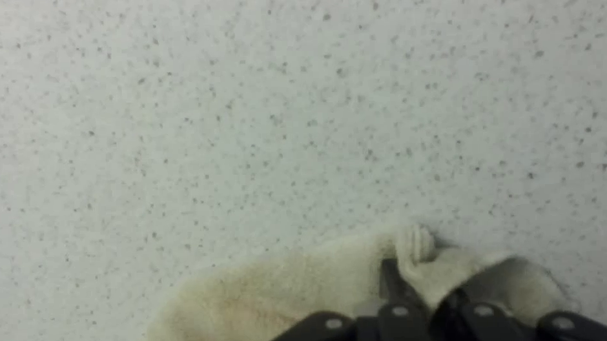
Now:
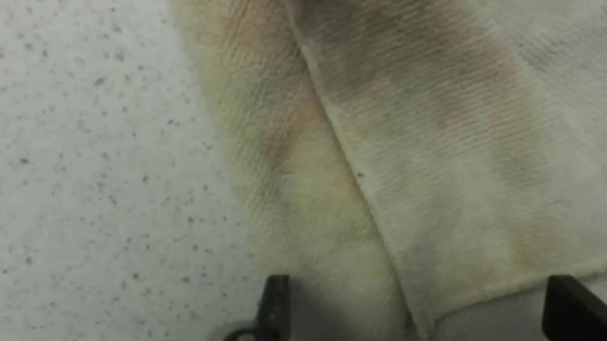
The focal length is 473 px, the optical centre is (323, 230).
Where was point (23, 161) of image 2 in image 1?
[88, 125]
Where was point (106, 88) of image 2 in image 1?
[143, 78]
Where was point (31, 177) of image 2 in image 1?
[91, 138]
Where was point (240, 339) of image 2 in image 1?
on the gripper
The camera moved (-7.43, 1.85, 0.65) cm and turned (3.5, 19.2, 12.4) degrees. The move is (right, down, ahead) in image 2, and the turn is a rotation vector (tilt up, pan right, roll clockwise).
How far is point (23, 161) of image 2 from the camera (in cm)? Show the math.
Match in image 1: (88, 125)
Lens distortion: small
Without the rotation = (88, 125) rotated by (-3.5, -19.2, -12.4) degrees = (-176, 217)
Parallax in x = -176 − 23 = -199 px
Pixels from centre = -176 − 323 = -499 px
Depth = (focal length × move right − pixels from centre × move ahead) ÷ parallax = (473 × (-7.43) − (-499) × 0.65) ÷ (-199) = (-3514.39 − (-324.35)) ÷ (-199) = -3190.04 ÷ (-199) = 16.0 cm
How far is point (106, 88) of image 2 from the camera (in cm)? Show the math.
Match in image 1: (143, 78)
Lens distortion: small
Without the rotation = (143, 78) rotated by (-3.5, -19.2, -12.4) degrees = (-103, 149)
Parallax in x = -103 − 106 = -209 px
Pixels from centre = -103 − 323 = -426 px
Depth = (focal length × move right − pixels from centre × move ahead) ÷ parallax = (473 × (-7.43) − (-426) × 0.65) ÷ (-209) = (-3514.39 − (-276.9)) ÷ (-209) = -3237.49 ÷ (-209) = 15.5 cm
